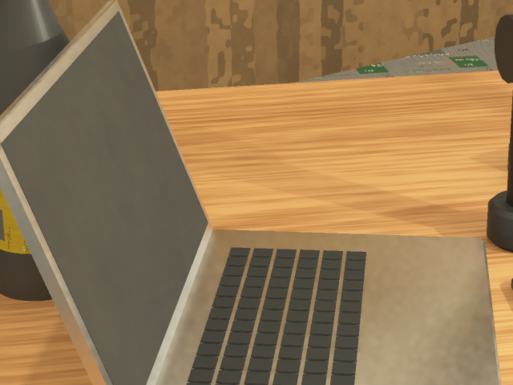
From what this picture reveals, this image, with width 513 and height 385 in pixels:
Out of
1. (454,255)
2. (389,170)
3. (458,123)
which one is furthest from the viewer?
(458,123)

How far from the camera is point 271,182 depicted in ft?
4.21

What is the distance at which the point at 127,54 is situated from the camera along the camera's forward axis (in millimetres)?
1064

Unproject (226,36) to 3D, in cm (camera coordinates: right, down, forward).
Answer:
(-8.0, -41.6, 359.2)

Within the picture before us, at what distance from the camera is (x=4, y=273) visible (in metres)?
1.05

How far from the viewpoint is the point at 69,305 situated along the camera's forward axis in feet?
2.62

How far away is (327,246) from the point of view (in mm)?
1109

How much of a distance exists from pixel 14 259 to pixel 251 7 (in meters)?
2.64

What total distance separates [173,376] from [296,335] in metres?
0.10

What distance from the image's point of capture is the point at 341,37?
12.599 ft

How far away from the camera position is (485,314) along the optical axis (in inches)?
38.93

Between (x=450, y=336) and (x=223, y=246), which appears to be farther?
(x=223, y=246)

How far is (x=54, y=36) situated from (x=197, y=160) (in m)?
0.37

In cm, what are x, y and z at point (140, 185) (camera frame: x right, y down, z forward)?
(-8.6, -0.5, 99.5)

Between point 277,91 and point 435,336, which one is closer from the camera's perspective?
point 435,336

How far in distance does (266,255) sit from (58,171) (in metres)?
0.28

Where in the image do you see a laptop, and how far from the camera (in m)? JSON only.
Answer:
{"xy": [206, 283], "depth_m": 1.044}

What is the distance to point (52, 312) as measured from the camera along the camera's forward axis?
3.371 ft
